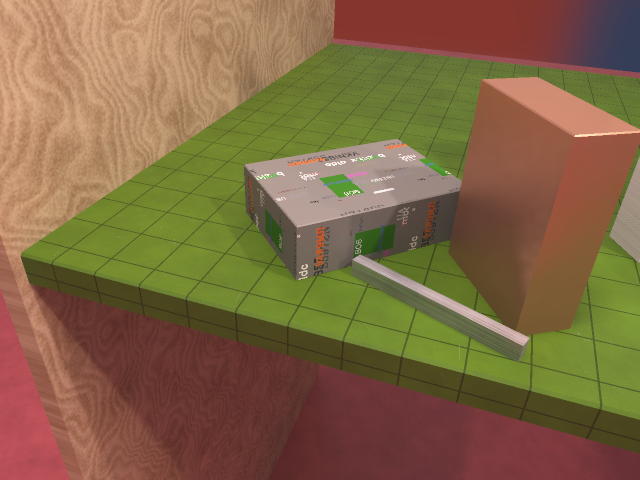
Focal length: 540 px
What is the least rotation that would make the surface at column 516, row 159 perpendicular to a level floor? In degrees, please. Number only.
0
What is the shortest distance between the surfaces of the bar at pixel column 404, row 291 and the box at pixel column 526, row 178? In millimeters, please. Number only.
9
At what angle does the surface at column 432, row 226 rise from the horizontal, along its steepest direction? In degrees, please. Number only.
90
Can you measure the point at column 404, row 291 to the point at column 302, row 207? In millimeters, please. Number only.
94
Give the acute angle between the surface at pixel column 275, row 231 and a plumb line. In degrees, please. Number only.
0
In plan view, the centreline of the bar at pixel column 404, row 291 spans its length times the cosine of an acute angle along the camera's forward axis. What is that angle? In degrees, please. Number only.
50
